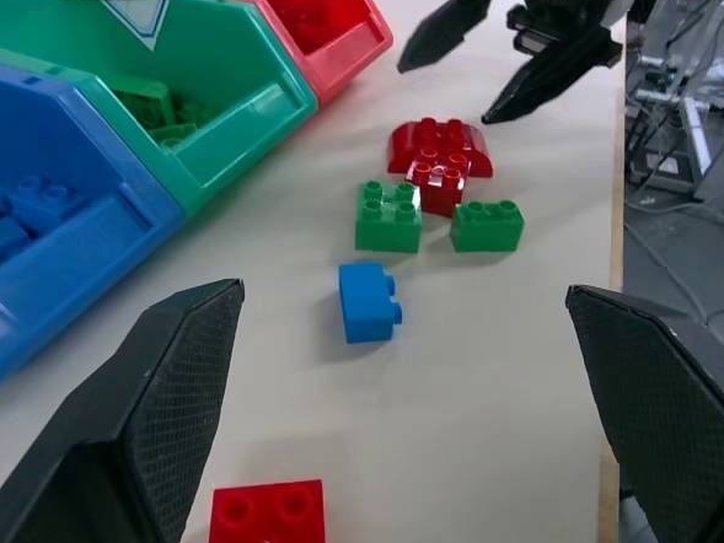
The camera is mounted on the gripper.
- farther from camera: the spot at <486, 198> or the spot at <672, 447>? Reply in plain English.
- Of the spot at <486, 198> and the spot at <672, 447>, the one farther from the camera is the spot at <486, 198>.
- farther from camera: the spot at <224, 161> or the spot at <387, 108>? Reply in plain English.
- Of the spot at <224, 161> and the spot at <387, 108>, the one farther from the camera is the spot at <387, 108>.
- farther from camera: the spot at <39, 402> or the spot at <602, 372>? Reply in plain English.
- Of the spot at <39, 402> and the spot at <602, 372>, the one farther from the camera is the spot at <39, 402>.
- What's the distance from my viewpoint to the spot at <197, 469>? Give it in centimetres. Roughly is fine. Reply in plain English.
- The spot at <197, 469> has a depth from the camera of 8 cm.
